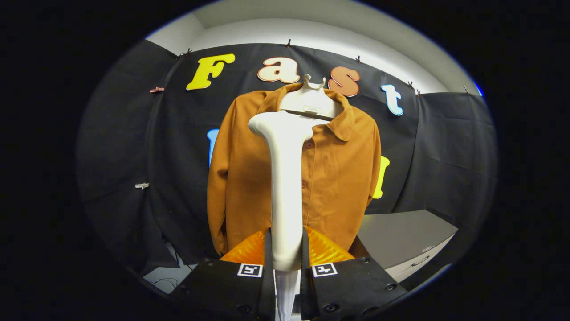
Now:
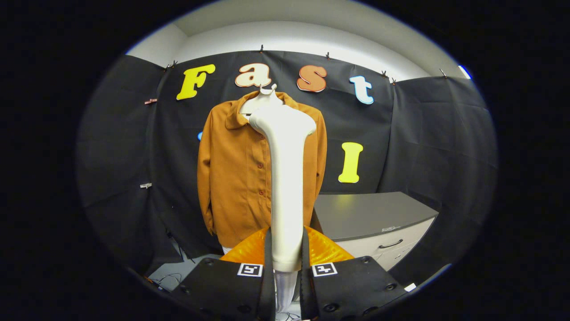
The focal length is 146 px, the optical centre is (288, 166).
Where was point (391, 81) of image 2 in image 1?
[416, 93]
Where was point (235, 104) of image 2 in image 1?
[272, 94]
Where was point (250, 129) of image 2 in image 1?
hidden
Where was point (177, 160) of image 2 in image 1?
[180, 160]
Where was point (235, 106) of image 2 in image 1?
[273, 98]
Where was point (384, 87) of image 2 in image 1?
[411, 99]
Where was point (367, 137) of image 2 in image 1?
[394, 151]
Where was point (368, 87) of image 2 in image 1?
[397, 97]
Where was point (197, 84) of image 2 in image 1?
[212, 74]
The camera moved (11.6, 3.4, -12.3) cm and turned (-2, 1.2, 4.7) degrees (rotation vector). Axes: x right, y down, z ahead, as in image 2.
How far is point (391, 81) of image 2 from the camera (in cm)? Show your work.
Same point in image 1: (416, 93)
Lens distortion: too large to triangulate
Depth by eye ≈ 83.6 cm
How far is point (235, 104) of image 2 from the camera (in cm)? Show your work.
Same point in image 1: (272, 94)
Lens distortion: too large to triangulate
Depth by eye ≈ 42.7 cm
